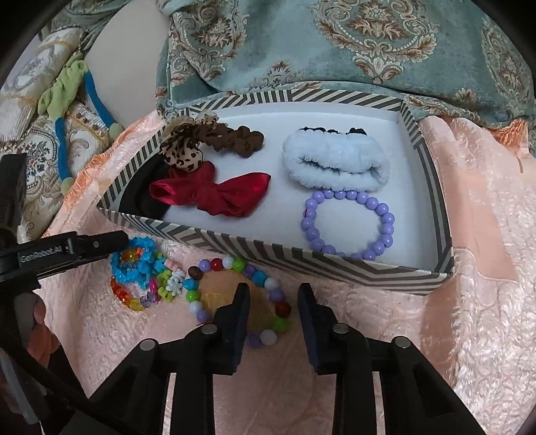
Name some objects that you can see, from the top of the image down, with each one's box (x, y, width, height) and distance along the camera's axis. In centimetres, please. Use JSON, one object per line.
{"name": "striped box", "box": [97, 89, 357, 206], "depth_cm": 8.9}
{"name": "brown scrunchie", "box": [159, 112, 105, 60], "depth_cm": 17.6}
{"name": "light blue fluffy scrunchie", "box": [283, 129, 107, 62], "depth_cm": 13.5}
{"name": "red satin bow", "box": [149, 161, 122, 56], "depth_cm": 15.5}
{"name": "purple bead bracelet", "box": [300, 189, 95, 72], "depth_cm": 12.2}
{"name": "multicolored bead bracelet", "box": [110, 237, 75, 74], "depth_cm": 14.2}
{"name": "blue beaded bracelet", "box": [111, 237, 55, 52], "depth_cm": 15.2}
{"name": "multicolored bead bracelet", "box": [183, 256, 108, 92], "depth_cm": 11.5}

